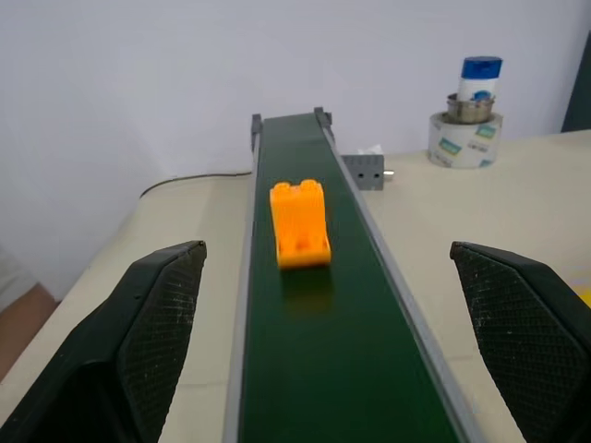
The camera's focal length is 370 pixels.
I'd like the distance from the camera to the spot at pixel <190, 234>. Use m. around 0.432 meters
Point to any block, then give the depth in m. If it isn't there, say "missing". <301, 225>, 0.205 meters
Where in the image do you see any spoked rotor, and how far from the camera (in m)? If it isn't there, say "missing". missing
